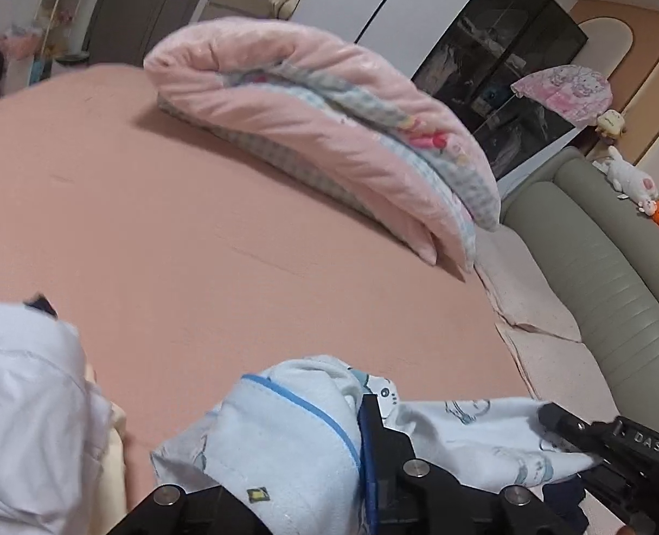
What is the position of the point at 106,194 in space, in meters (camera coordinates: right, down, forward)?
(-0.338, -0.125, 0.425)

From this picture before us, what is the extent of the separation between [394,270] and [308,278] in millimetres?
226

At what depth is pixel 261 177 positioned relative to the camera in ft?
2.250

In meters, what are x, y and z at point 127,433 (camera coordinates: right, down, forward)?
(-0.183, 0.140, 0.232)

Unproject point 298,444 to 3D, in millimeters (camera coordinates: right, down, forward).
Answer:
(-9, 47, 81)

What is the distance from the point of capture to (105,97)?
0.637 meters

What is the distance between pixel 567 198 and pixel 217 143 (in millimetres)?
1341

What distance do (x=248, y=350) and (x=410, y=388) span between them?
0.786 feet

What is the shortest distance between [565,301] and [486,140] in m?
1.115

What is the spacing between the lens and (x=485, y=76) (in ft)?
4.938

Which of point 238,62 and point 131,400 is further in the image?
point 238,62

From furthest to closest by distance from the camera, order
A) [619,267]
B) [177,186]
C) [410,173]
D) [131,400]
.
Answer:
[619,267] > [410,173] > [177,186] > [131,400]

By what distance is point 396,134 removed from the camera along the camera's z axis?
707 mm

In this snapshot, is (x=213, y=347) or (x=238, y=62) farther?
(x=238, y=62)

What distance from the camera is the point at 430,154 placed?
72.3 cm

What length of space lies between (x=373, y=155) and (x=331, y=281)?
11.37 inches

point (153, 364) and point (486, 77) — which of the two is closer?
point (153, 364)

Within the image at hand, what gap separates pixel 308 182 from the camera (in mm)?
757

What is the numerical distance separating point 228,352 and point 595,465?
1.214 ft

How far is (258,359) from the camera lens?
0.368m

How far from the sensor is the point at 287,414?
89 mm

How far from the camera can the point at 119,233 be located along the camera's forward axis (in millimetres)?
389

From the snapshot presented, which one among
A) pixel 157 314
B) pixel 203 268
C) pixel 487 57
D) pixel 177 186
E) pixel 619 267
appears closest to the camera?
pixel 157 314
